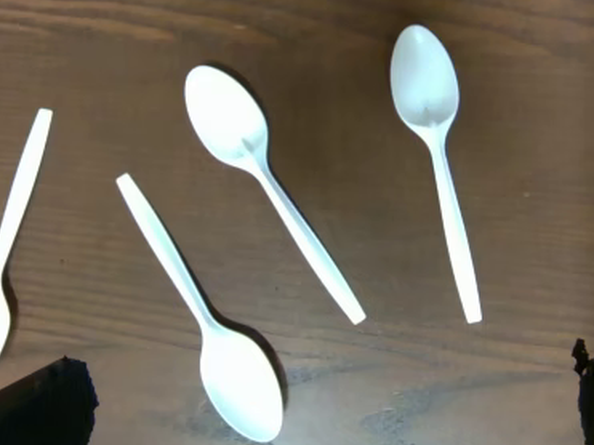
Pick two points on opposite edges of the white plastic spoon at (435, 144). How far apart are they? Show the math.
Real span: about 17.1 cm
Edges: (412, 26), (471, 322)
Span in pixels = sqrt((471 - 412)^2 + (322 - 26)^2) = 302 px
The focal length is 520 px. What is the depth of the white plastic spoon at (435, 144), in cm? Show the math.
Distance = focal length * real span / span in pixels = 520 * 17.1 / 302 = 29.4 cm
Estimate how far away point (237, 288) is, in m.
0.30
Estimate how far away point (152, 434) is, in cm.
29.0
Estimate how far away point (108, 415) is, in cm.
29.1
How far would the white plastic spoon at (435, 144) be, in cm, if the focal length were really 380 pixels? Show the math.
Distance = focal length * real span / span in pixels = 380 * 17.1 / 302 = 21.5 cm
